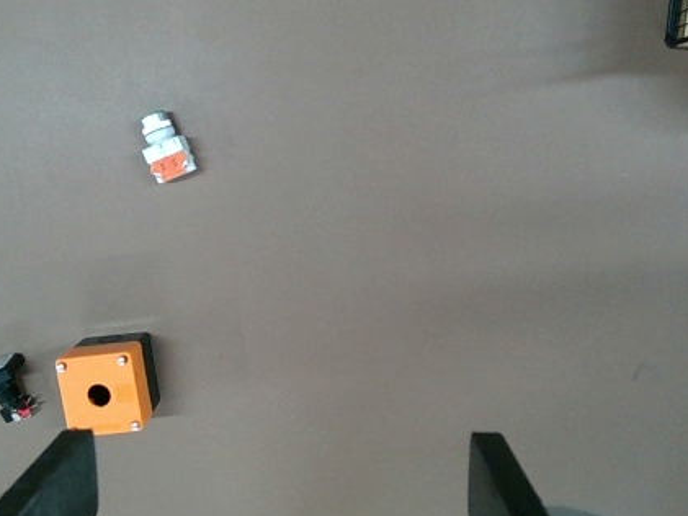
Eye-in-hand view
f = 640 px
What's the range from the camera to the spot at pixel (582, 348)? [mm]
Roughly 649 mm
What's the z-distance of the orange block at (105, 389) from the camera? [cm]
Roughly 58.8 cm
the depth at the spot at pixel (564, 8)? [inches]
Roughly 23.0 in
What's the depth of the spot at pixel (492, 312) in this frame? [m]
Roughly 0.640 m
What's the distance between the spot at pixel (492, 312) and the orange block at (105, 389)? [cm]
Roughly 38.0 cm
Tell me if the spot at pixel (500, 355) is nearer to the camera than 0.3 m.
No
